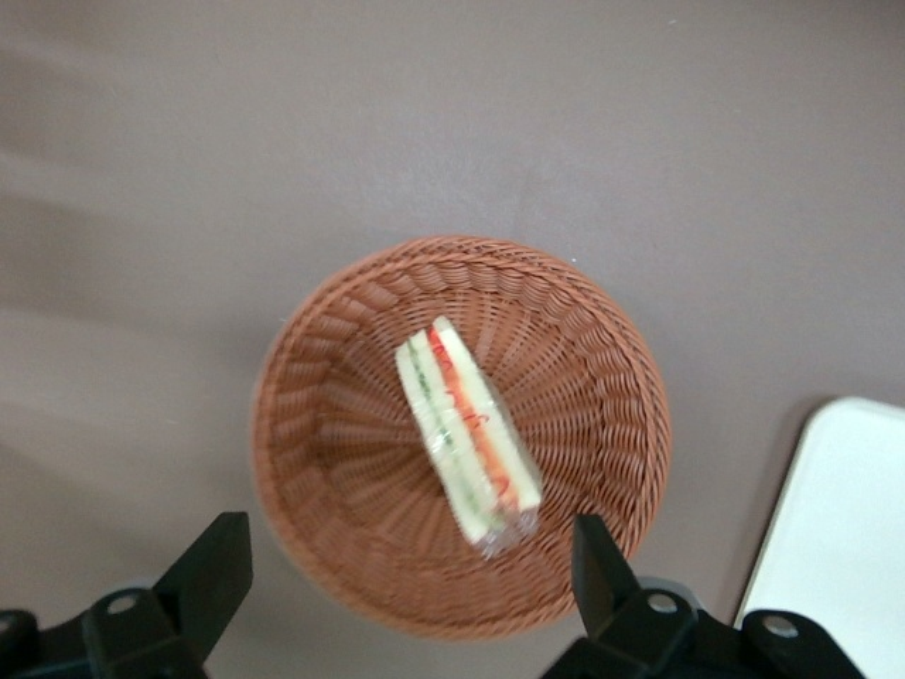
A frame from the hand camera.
For the TCP to aim directly at the basket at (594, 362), the required in-plane correction is 12 cm to the right and 0 cm up.
For alignment with the sandwich, the direction of travel is right.
Measured along the approach axis, the fingertips are short of the sandwich by 17 cm.
Depth-wise, along the approach, the basket lies in front of the fingers by 24 cm.
